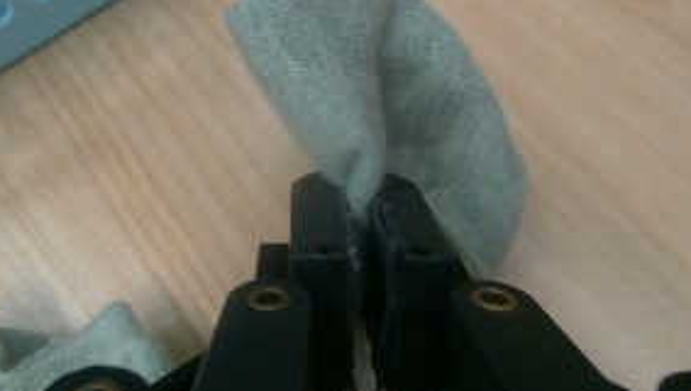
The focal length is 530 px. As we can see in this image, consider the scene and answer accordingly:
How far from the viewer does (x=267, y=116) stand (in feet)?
0.508

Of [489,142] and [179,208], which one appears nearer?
[489,142]

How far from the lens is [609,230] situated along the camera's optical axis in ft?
0.494

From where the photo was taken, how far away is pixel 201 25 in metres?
0.165

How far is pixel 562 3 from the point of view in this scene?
0.178 m

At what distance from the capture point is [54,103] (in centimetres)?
15.1

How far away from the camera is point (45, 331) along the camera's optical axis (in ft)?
0.419

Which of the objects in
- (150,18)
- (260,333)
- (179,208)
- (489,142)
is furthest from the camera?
(150,18)

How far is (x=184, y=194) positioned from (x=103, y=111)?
0.037 m

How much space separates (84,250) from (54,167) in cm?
2.7

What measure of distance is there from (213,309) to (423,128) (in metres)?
0.072

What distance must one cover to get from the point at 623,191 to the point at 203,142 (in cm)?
11.9

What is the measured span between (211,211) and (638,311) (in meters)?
0.114

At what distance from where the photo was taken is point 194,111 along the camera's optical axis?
154mm

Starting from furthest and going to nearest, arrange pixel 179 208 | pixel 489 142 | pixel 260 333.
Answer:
pixel 179 208 > pixel 489 142 > pixel 260 333

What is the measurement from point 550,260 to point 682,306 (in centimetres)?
3.4

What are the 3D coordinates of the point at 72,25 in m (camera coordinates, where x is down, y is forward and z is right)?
(-0.053, 0.159, -0.086)

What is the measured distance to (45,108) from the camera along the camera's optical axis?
15.0cm

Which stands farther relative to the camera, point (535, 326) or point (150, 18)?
point (150, 18)

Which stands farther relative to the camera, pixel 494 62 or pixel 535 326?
pixel 494 62

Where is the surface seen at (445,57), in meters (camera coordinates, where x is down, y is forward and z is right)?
(-0.024, 0.094, 0.017)

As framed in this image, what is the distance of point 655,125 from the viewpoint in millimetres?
164

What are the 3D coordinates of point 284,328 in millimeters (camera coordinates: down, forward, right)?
(16, 63, -7)
